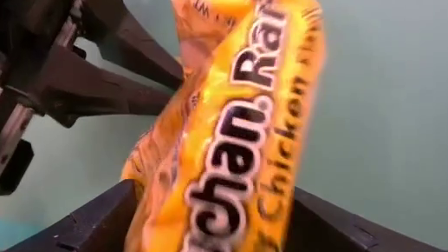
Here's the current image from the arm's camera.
> Euclidean distance, fingertips → the packet seen at column 236, row 148? Round it. Don't use digits.
five centimetres
